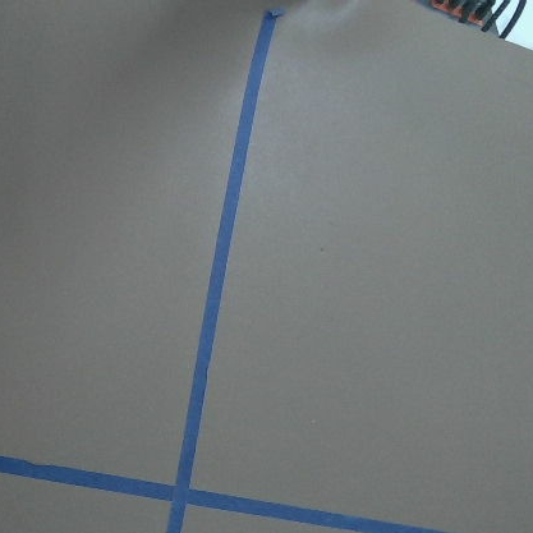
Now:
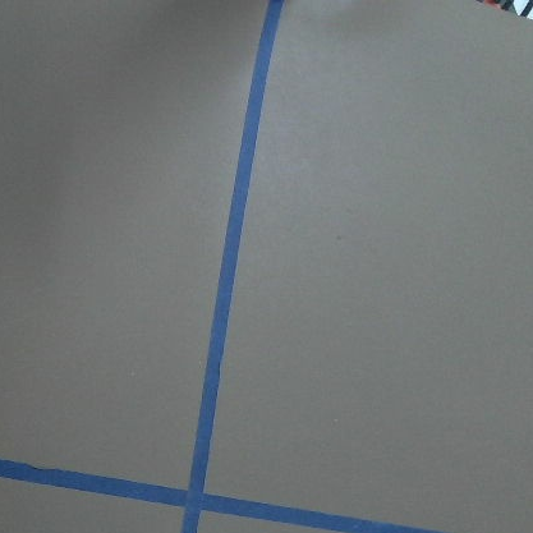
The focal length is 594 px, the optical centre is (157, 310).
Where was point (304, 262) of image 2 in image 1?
[289, 272]
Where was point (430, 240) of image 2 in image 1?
[406, 253]
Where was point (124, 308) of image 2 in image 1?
[118, 314]
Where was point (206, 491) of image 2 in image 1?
[192, 486]
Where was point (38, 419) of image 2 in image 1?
[36, 418]
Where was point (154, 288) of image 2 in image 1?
[146, 295]
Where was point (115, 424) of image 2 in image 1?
[108, 424]
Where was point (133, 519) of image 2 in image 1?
[123, 512]
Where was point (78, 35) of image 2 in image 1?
[78, 48]
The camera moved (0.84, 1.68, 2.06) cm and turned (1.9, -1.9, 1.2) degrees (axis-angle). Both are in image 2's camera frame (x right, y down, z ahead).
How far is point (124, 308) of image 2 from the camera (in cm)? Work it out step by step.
Same point in image 1: (118, 314)
Lens distortion: small
Corrected for the turn = (118, 314) rotated by (-1.9, 1.9, -1.2) degrees = (138, 334)
Parallax in y = 334 - 308 = 26 px
Pixels from centre = 334 - 310 = 24 px
Depth = (focal length · move down - pixels from centre · move ahead) / parallax = (594 · 1.68 - 24 · 2.06) / 26 = (997.92 - 49.44) / 26 = 948.48 / 26 = 36.5 cm
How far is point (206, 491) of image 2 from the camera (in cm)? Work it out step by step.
Same point in image 1: (192, 486)
Lens distortion: small
Corrected for the turn = (192, 486) rotated by (-1.9, 1.9, -1.2) degrees = (216, 507)
Parallax in y = 507 - 491 = 16 px
Pixels from centre = 507 - 310 = 197 px
Depth = (focal length · move down - pixels from centre · move ahead) / parallax = (594 · 1.68 - 197 · 2.06) / 16 = (997.92 - 405.82) / 16 = 592.1 / 16 = 37.0 cm
